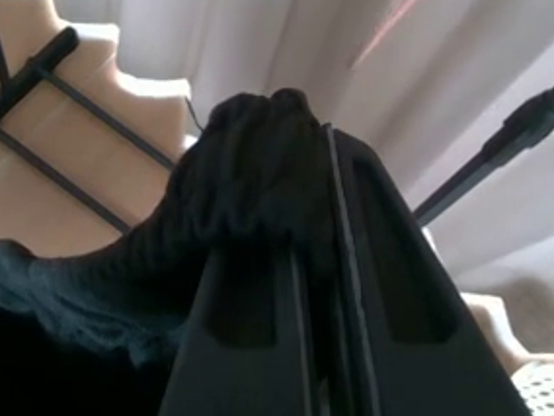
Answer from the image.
### Which is the more faraway one, the surface at column 192, row 0 or the surface at column 484, row 297?
the surface at column 484, row 297

### Identify whichever of the surface at column 153, row 0 and the surface at column 71, row 57 lies farther from the camera.
the surface at column 71, row 57

### How far is the surface at column 494, row 270 from me, looking through this camera in centimeters?
123 cm

### What's the depth to the surface at column 10, row 102 in centimeters?
128 cm

### What's the range from the camera to the surface at column 363, row 14 in centimeters?
89 cm

### How far off is the surface at column 71, row 57 from the surface at column 494, row 270 in centimeters?
99 cm

### Compute the norm of the vector from the surface at column 484, row 297 to the surface at column 153, row 0. Measure in centimeters.
89 cm

